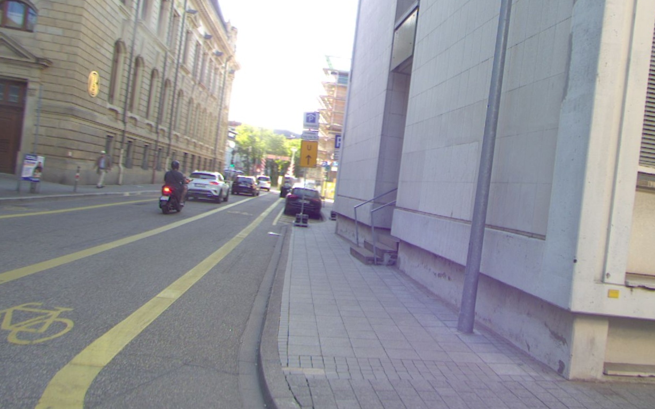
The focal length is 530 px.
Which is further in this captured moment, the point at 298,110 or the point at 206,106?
the point at 206,106

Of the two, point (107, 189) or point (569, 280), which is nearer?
point (569, 280)

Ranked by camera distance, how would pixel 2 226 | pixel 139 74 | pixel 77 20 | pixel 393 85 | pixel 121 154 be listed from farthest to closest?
pixel 139 74 > pixel 121 154 > pixel 77 20 > pixel 393 85 > pixel 2 226

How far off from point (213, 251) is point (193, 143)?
1688 inches

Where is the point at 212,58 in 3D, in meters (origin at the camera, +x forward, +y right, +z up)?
(54.99, -11.66, 14.41)

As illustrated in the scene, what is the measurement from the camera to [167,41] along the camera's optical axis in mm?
38062

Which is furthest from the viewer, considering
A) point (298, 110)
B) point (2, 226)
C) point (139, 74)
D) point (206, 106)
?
point (206, 106)

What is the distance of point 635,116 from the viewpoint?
4.20 meters

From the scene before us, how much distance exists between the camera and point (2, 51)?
23747mm

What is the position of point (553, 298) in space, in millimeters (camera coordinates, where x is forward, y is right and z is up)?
(4483, 1982, -793)

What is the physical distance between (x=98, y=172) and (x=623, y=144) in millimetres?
27618

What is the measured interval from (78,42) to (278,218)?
12.0 meters

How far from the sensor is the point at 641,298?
14.1 ft

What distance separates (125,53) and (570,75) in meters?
30.0

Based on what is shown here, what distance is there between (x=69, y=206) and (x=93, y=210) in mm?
1585

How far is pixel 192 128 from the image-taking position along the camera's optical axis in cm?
4980

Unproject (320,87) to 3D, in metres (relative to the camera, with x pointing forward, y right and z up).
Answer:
(79.16, -0.87, 16.85)

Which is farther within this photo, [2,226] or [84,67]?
[84,67]

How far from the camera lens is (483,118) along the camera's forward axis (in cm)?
641

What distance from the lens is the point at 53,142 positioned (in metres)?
24.3

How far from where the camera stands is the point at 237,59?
6554 centimetres

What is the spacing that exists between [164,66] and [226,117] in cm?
2864

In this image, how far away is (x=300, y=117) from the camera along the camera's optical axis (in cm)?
1832
